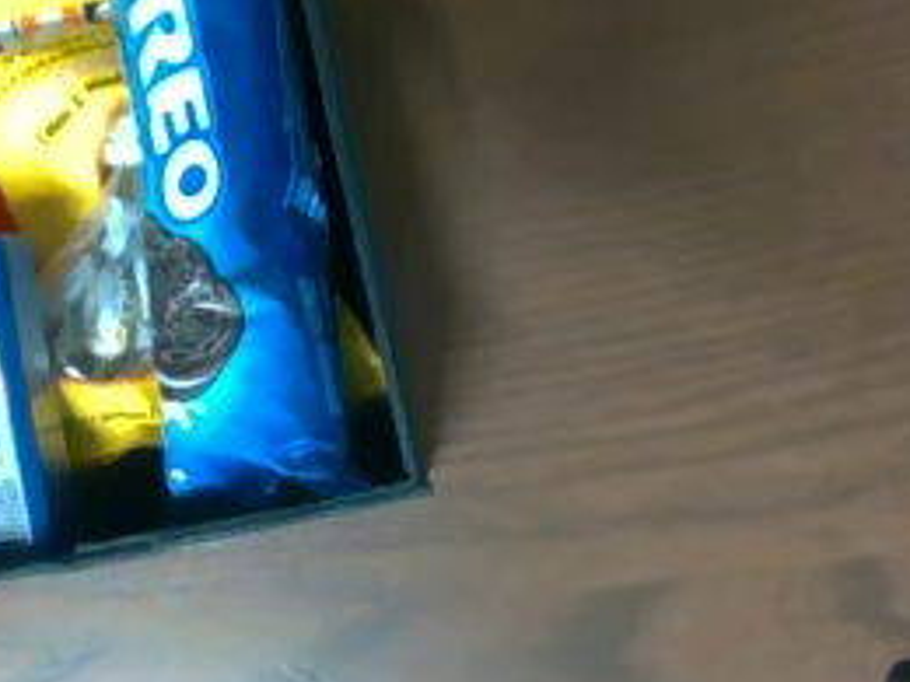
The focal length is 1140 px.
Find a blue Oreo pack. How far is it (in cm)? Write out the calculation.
Position in the image: (232, 169)
Endpoints: (140, 135), (306, 114)
Size in the image = √((306 − 140)² + (135 − 114)²) = 167 px
True size ≈ 3.7 cm
Distance from the camera = focal length × true size / size in the image = 1140 × 3.7 / 167 = 25.3 cm
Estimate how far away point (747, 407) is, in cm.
31.4
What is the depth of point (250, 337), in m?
0.242
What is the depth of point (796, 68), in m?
0.322
